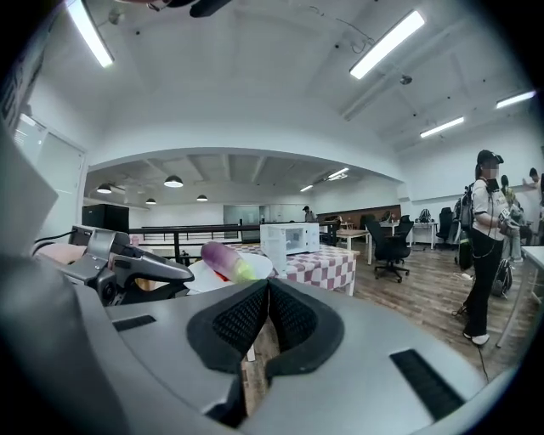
what depth is the white microwave at x=289, y=238 at
In feet, please. Round it. Leave out the unit.
Answer:
4
How far is the red-and-white checked cloth at x=331, y=265 located from the white microwave at x=289, y=238, in feet? Round it. Leave out the unit.
Answer:
2
Where along the depth axis is the red-and-white checked cloth at x=331, y=265, counting from the camera, in feet? Round it. Leave out the unit.
Answer:
3
Which is further into the scene, the spot at x=308, y=106 or the spot at x=281, y=193?
Answer:
spot at x=281, y=193
Give me the depth of the spot at x=371, y=211. In feet, please. Round it. Leave out the unit.
Answer:
14
farther from camera: the spot at x=338, y=261 or the spot at x=304, y=230?
Answer:
spot at x=304, y=230
Between the spot at x=381, y=202 and the spot at x=359, y=111, which is further from where the shot was taken?
Answer:
spot at x=381, y=202
